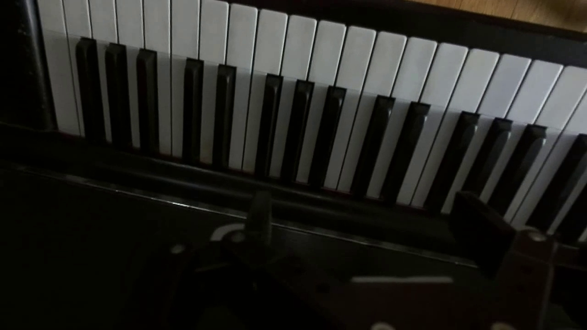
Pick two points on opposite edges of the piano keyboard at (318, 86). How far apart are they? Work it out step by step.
Actual size ≈ 14.3 cm
Opposite edges: (299, 183), (331, 21)
Apparent size = sqrt((331 - 299)^2 + (183 - 21)^2) = 165 px
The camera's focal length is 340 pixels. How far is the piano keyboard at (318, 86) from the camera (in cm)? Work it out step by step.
Distance = focal length * actual size / apparent size = 340 * 14.3 / 165 = 29.5 cm
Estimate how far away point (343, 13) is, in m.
0.273
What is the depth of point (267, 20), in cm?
26.5
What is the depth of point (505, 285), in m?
0.085
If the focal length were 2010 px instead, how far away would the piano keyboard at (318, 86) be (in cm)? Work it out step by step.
Distance = focal length * actual size / apparent size = 2010 * 14.3 / 165 = 174.2 cm
